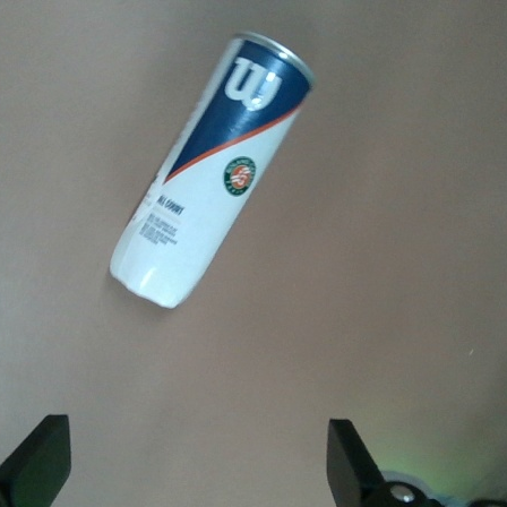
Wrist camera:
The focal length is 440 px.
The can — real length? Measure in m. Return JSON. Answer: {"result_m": 0.209}
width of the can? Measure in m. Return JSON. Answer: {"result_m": 0.068}
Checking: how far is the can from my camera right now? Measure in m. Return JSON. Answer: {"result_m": 0.314}
